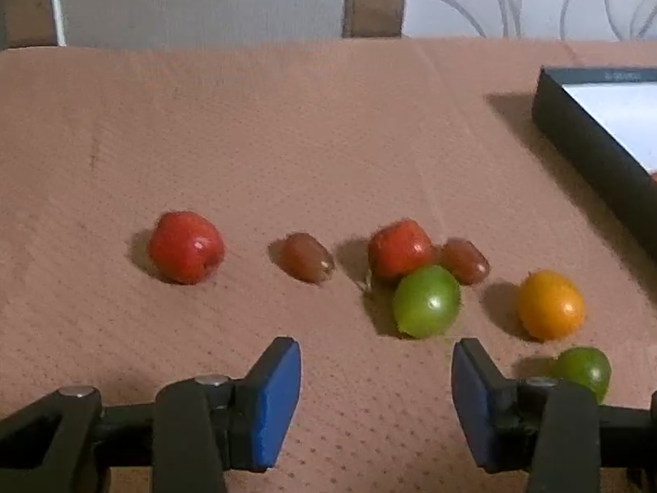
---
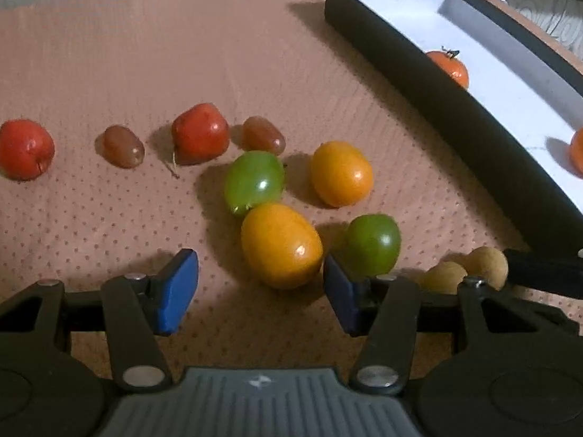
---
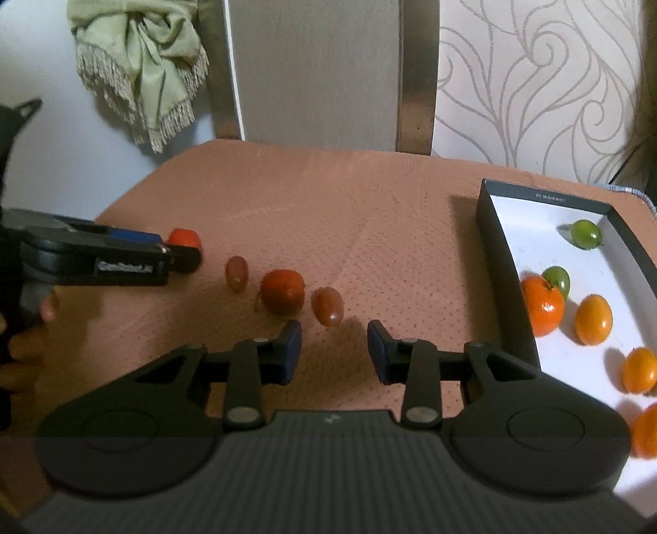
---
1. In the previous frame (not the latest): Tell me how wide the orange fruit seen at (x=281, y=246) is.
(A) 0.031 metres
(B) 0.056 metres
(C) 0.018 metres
A
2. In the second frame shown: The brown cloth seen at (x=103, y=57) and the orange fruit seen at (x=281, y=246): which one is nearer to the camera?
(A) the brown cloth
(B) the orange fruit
B
